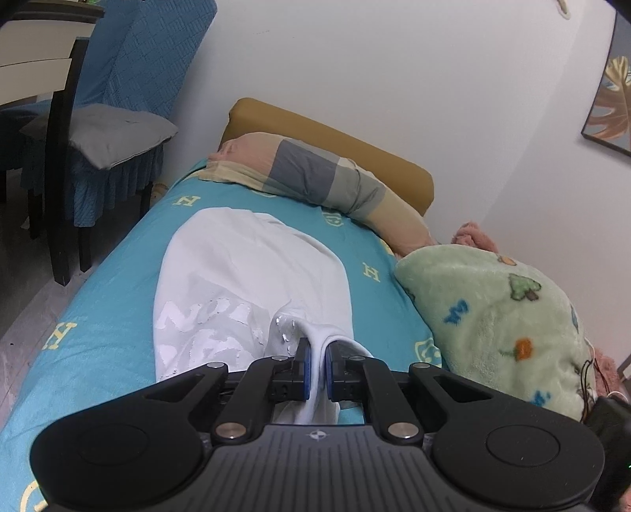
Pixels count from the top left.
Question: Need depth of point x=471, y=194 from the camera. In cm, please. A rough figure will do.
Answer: 118 cm

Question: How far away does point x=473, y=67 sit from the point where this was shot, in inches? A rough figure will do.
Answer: 34 in

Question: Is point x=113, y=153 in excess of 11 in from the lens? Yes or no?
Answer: yes

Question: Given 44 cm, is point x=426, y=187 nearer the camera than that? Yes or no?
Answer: no

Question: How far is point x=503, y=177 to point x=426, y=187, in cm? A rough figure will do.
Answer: 44 cm

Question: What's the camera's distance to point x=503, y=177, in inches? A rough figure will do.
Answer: 44 in

